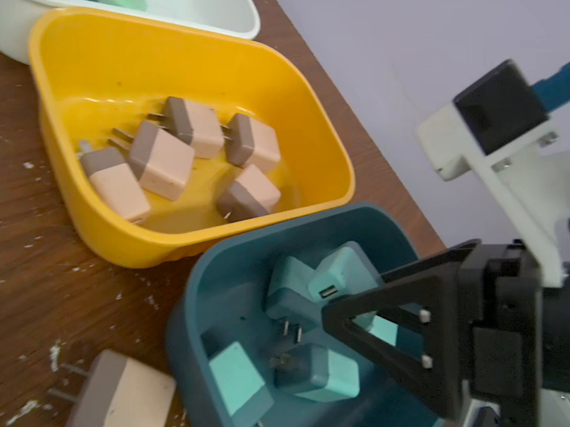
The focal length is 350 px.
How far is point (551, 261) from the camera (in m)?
0.149
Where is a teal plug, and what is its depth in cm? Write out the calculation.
Location: (317, 374)
Edges: (271, 360), (358, 385)
Apparent span = √((358 − 271)² + (385 − 360)²) = 91 px
True span ≈ 6.2 cm
Depth = focal length × true span ÷ apparent span = 350 × 6.2 ÷ 91 = 23.8 cm
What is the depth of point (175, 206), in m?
0.279
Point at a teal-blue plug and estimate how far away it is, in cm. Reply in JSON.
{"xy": [247, 398], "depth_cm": 21.4}
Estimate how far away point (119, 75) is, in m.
0.273
